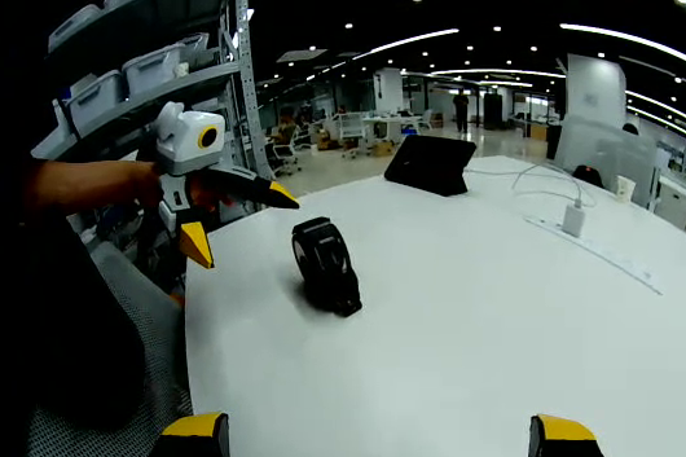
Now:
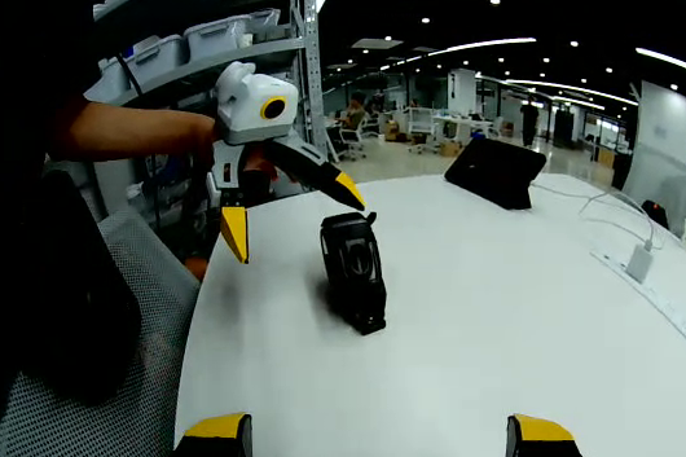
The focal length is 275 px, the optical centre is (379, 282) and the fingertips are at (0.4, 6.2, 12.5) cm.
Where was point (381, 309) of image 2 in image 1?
[356, 293]
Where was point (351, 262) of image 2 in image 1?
[327, 256]
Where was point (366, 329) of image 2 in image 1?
[347, 311]
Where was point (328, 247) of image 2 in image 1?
[303, 249]
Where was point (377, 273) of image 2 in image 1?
[347, 264]
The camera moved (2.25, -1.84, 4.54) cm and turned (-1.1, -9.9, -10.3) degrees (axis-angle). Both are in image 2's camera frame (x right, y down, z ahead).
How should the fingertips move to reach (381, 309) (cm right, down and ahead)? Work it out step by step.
Same point in image 1: (356, 293)
Lens distortion: small
With the camera's turn undone = (356, 293) rotated by (1.1, 9.9, 10.3) degrees = (402, 288)
Parallax in x = 402 - 381 = 21 px
Pixels from centre = 402 - 379 = 23 px
Depth = (focal length * move right - pixels from centre * move ahead) / parallax = (275 * 2.25 - 23 * 4.54) / 21 = (618.75 - 104.42) / 21 = 514.33 / 21 = 24.5 cm
Right of the camera = (x - centre x) * depth / focal length = (381 - 379) * 24.5 / 275 = 0.2 cm
Down from the camera = (y - centre y) * depth / focal length = (309 - 282) * 24.5 / 275 = 2.4 cm
Offset = (right, down, depth) - fingertips = (0.2, 2.4, 24.5) - (0.4, 6.2, 12.5) = (-0.2, -3.8, 12.0) cm
Would closing now pinch that exact spot? no
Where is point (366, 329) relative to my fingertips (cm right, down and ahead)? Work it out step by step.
Same point in image 1: (347, 311)
Lens distortion: small
With the camera's turn undone = (347, 311) rotated by (1.1, 9.9, 10.3) degrees = (390, 304)
Parallax in y = 304 - 329 = -25 px
Pixels from centre = 304 - 282 = 22 px
Depth = (focal length * move down - pixels from centre * move ahead) / parallax = (275 * (-1.84) - 22 * 4.54) / (-25) = (-506 - 99.88) / (-25) = -605.88 / (-25) = 24.2 cm
Right of the camera = (x - centre x) * depth / focal length = (366 - 379) * 24.2 / 275 = -1.1 cm
Down from the camera = (y - centre y) * depth / focal length = (329 - 282) * 24.2 / 275 = 4.1 cm
Offset = (right, down, depth) - fingertips = (-1.1, 4.1, 24.2) - (0.4, 6.2, 12.5) = (-1.5, -2.1, 11.7) cm
Would closing now pinch that exact spot? no
